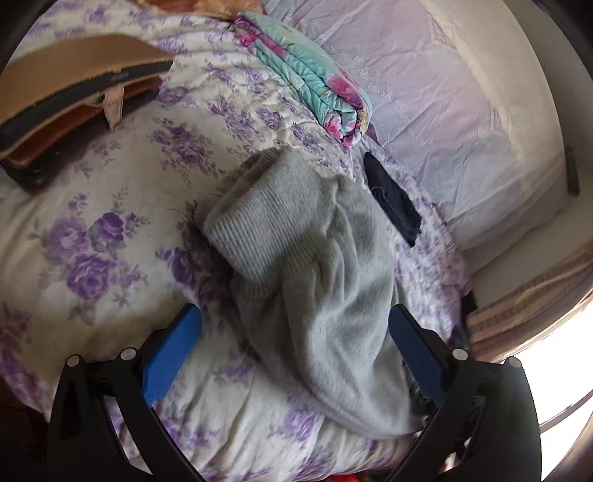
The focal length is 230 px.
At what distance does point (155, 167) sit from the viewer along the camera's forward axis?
115 millimetres

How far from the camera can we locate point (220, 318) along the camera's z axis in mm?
112

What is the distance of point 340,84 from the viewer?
41.4 cm

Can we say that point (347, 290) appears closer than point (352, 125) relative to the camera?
Yes

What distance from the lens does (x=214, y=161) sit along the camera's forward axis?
160mm

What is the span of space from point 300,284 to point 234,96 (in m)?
0.25

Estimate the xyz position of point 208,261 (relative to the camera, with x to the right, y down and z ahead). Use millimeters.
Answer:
(-48, 10, 121)

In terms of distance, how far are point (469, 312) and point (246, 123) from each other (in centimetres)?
123.5

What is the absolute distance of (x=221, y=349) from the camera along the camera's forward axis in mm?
103

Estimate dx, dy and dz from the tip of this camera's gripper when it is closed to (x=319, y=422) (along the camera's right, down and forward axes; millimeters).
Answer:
(19, 103, 6)

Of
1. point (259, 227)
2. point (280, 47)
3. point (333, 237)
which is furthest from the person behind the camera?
point (280, 47)

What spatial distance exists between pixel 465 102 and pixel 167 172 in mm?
1053

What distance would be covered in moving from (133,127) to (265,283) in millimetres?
138

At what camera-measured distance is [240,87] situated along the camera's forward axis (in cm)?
25.6

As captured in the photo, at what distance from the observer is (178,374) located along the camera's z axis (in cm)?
8.1

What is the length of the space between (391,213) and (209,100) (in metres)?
0.53

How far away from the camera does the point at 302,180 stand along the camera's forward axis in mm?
121

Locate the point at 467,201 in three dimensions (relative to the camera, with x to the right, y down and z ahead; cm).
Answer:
(78.3, -19.2, 80.7)

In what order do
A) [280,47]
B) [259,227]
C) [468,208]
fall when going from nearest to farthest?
[259,227], [280,47], [468,208]

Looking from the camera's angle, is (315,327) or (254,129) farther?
(254,129)

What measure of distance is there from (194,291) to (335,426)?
0.544 feet

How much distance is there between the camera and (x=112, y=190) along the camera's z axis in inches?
3.48

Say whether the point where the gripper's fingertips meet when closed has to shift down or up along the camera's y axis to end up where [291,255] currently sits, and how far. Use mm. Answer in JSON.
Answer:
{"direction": "up", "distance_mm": 29}

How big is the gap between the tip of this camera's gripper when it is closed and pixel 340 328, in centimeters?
3.7

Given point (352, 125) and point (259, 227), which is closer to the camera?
point (259, 227)

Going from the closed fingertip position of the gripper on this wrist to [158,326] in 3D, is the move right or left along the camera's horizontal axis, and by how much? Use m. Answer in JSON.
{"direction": "left", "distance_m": 0.061}

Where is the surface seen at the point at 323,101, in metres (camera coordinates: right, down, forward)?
(0.066, -0.321, 0.440)
